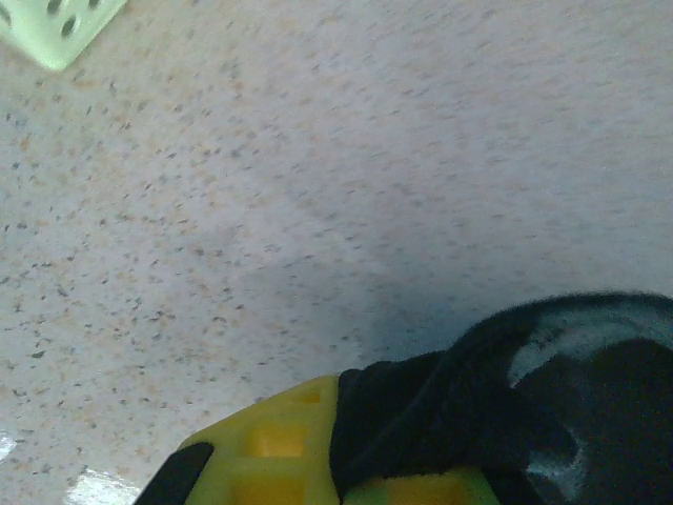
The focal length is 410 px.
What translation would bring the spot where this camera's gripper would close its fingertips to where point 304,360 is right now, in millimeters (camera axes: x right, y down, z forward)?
(-16, 17, 101)

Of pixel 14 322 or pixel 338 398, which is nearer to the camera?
pixel 338 398

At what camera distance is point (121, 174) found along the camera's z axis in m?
0.170

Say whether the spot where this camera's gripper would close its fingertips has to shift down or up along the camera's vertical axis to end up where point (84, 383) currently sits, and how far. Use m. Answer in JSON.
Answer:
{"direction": "down", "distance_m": 0.020}

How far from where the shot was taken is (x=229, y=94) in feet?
0.603

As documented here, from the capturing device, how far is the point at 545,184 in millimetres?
240

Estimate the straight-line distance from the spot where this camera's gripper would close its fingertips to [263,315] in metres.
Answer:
0.102

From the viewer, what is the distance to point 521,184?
0.767ft

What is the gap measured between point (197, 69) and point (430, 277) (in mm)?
150

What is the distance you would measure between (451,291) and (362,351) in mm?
59

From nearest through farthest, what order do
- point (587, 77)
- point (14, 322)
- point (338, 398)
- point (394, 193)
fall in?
point (338, 398) → point (14, 322) → point (394, 193) → point (587, 77)

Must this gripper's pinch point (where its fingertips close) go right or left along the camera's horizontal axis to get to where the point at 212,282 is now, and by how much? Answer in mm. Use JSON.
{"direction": "left", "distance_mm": 56}

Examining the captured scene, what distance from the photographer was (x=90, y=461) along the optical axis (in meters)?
0.167

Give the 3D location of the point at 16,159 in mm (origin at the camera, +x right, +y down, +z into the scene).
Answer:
(-126, -36, 159)

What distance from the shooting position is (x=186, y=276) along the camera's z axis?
0.585 feet

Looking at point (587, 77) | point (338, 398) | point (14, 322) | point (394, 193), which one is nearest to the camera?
point (338, 398)

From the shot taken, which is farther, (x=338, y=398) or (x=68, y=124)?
(x=68, y=124)

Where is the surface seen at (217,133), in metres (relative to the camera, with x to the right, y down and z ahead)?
(-0.053, -0.053, 0.182)

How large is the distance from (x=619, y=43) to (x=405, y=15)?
0.501 feet

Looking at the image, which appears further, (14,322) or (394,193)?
(394,193)

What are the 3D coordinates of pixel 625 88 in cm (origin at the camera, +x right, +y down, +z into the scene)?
(18.5, -10.5, 26.0)

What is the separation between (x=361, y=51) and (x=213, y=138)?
0.283 ft

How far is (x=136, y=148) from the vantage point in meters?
0.172

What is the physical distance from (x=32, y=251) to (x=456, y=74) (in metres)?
0.218

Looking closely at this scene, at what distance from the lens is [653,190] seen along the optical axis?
10.54 inches

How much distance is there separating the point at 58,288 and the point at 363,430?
151 mm

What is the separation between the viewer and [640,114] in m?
0.264
